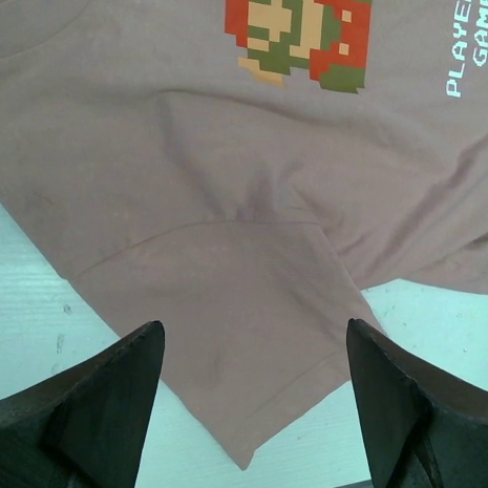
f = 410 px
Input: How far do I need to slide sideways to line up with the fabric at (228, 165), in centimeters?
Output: Probably 2.3cm left.
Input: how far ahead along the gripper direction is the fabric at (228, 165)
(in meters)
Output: Around 0.133m forward.
